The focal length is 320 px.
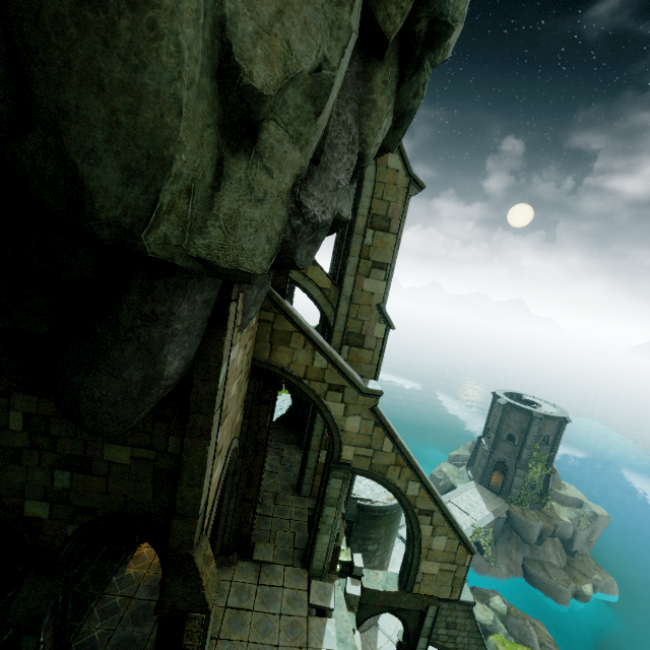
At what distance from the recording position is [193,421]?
6805 mm

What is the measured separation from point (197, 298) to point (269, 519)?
12533mm

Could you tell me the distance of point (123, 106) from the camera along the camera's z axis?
3771 mm

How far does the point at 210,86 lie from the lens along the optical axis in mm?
4070

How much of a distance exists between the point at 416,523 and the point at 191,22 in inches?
576

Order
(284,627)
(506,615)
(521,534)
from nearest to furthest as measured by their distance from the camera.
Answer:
(284,627) < (506,615) < (521,534)

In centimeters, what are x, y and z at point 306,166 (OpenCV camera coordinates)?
(-35, -293, 599)

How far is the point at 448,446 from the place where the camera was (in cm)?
7575

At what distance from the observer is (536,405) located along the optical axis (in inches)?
1334

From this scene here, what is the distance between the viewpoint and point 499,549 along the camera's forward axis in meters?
31.4

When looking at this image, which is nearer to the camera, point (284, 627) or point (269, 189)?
point (269, 189)

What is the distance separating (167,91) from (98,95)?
0.78 meters

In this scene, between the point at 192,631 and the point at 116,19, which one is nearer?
the point at 116,19

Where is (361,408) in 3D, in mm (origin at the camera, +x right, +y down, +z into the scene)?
(1249, 2902, 11258)

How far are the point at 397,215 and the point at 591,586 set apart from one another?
39120 mm

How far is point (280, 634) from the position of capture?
32.8ft

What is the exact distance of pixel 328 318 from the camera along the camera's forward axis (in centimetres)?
1495

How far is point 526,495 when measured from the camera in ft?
108

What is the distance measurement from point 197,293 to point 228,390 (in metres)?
2.70

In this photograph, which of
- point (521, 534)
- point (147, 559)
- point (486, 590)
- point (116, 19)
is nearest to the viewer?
point (116, 19)

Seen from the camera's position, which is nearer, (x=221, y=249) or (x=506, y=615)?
(x=221, y=249)

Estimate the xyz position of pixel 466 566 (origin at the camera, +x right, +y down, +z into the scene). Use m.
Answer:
(5.47, 9.31, 12.54)

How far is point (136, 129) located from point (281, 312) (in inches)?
272
